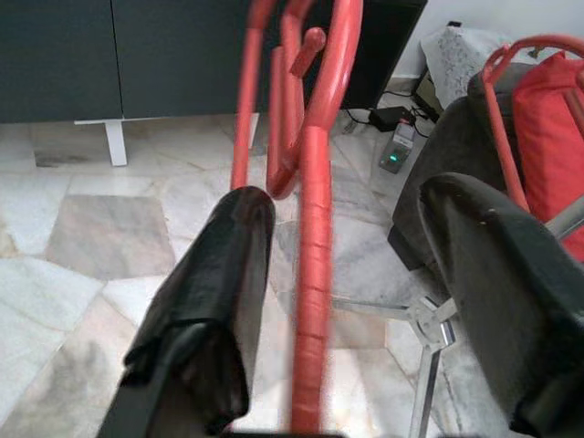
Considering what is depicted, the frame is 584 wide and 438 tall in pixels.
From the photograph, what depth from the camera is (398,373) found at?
863 mm

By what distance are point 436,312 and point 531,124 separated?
35.6cm

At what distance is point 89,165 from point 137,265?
1.119ft

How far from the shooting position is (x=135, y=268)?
2.733 feet

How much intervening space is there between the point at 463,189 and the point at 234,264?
2.19 inches

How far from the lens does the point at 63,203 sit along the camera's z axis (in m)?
0.88

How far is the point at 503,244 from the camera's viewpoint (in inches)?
2.57

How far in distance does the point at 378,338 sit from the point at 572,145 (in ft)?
1.90

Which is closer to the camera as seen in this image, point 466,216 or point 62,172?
point 466,216

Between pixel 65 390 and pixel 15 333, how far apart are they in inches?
5.87

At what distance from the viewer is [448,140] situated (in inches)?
32.90

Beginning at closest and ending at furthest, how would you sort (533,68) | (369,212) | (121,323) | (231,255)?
(231,255) < (533,68) < (121,323) < (369,212)

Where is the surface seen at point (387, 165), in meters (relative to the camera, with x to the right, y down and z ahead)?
(0.353, -0.181, 1.346)

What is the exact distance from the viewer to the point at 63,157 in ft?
3.18

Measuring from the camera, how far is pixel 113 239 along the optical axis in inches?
33.98

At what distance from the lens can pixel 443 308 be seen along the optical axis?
54.6 cm

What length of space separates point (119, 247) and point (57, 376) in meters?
0.29

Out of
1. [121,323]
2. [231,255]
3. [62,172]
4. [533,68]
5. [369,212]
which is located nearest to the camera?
[231,255]

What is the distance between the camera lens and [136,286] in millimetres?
808

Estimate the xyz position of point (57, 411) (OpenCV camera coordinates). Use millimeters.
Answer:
(-399, 337, 624)

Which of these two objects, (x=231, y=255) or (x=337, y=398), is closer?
(x=231, y=255)

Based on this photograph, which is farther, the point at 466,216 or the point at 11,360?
the point at 11,360

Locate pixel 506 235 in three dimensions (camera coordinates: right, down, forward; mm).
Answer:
(39, 4, 66)
